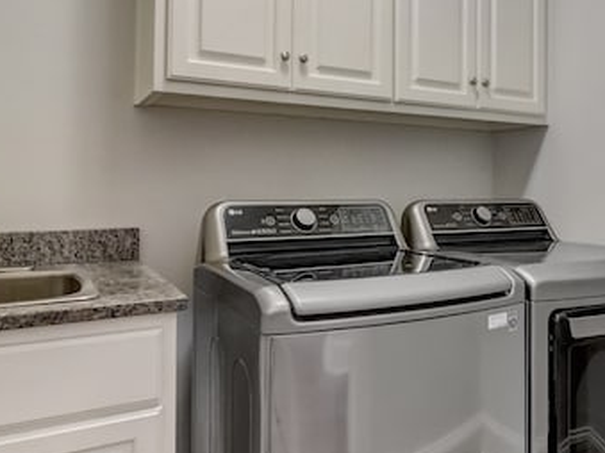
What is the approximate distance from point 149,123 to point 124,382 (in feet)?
3.03

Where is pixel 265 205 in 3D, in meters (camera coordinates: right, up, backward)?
(-0.11, 0.07, -1.69)

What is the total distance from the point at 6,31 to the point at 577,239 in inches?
78.9

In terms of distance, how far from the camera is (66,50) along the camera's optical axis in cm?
168

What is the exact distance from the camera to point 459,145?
2293mm

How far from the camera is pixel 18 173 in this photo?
1.65m

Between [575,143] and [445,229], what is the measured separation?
62cm

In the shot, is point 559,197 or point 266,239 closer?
point 266,239

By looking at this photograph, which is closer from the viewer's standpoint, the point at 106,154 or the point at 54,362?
the point at 54,362

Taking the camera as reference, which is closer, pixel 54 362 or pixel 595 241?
pixel 54 362

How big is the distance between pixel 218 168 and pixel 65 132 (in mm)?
471

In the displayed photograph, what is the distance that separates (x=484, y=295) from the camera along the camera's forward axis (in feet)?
4.15

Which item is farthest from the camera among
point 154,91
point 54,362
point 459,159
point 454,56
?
point 459,159

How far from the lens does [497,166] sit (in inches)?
92.9

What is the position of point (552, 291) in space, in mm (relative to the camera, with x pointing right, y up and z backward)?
(627, -162, -1329)

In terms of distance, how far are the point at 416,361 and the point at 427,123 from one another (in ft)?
3.86

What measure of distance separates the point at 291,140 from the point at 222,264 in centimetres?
66

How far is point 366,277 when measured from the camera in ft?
4.03

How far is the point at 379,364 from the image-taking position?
1143 millimetres

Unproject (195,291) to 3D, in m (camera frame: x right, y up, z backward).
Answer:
(-0.31, -0.19, -1.65)

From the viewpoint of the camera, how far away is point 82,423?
113cm

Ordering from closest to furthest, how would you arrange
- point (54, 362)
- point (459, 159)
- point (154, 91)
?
point (54, 362) < point (154, 91) < point (459, 159)

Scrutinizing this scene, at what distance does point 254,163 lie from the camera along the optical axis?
1926mm
